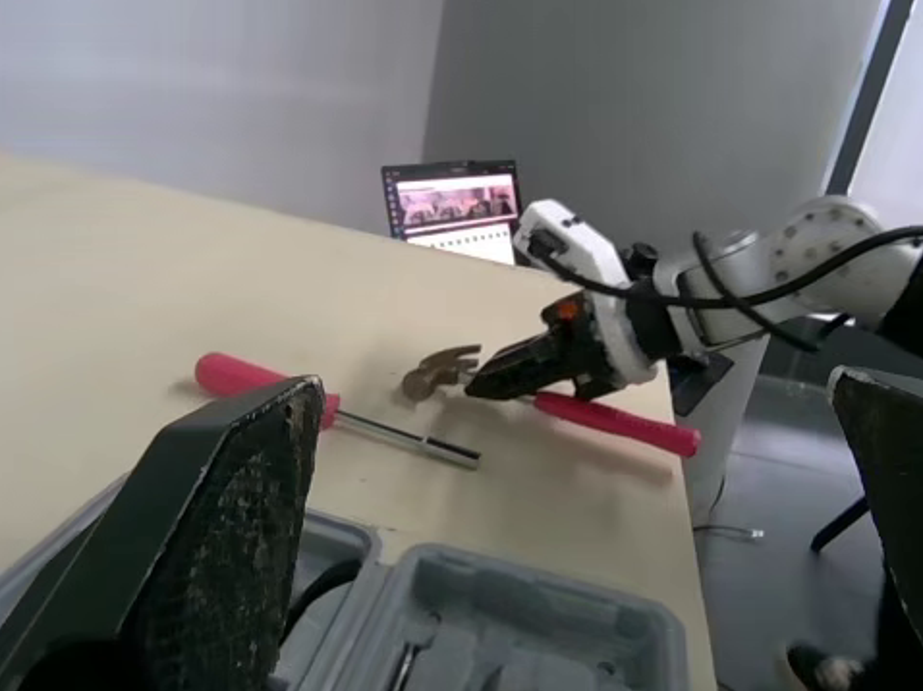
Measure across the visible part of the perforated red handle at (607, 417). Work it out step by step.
Actual size ~ 10.1 cm
Edges: (536, 395), (698, 446)
Size in pixels = sqrt((698 - 536)**2 + (446 - 395)**2) = 170 px
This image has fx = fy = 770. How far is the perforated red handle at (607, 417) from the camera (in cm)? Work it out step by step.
Depth = focal length * actual size / size in pixels = 770 * 10.1 / 170 = 45.7 cm
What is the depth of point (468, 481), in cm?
40.8
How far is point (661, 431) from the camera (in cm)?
45.4
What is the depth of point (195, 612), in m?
0.06
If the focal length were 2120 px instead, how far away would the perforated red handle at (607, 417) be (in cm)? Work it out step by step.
Depth = focal length * actual size / size in pixels = 2120 * 10.1 / 170 = 126.0 cm
